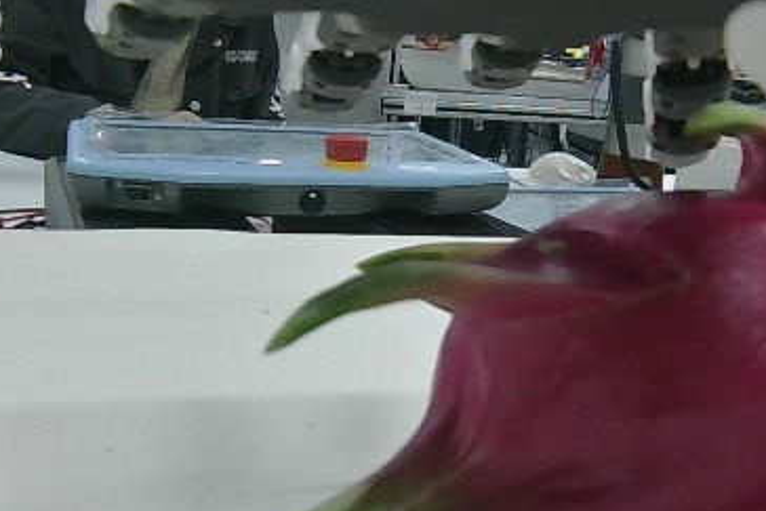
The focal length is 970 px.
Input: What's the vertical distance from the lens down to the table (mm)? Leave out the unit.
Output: 134
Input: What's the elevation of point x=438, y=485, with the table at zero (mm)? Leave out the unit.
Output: 56
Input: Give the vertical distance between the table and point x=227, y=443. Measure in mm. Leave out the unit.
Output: 0
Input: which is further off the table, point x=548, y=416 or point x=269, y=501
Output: point x=548, y=416
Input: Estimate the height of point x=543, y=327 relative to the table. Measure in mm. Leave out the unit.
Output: 83
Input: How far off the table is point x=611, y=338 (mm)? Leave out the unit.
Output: 83
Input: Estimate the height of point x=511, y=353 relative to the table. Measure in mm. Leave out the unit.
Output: 77
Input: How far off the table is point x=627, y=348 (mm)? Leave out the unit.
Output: 82
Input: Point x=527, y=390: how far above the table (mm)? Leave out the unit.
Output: 72
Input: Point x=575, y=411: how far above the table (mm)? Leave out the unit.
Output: 71
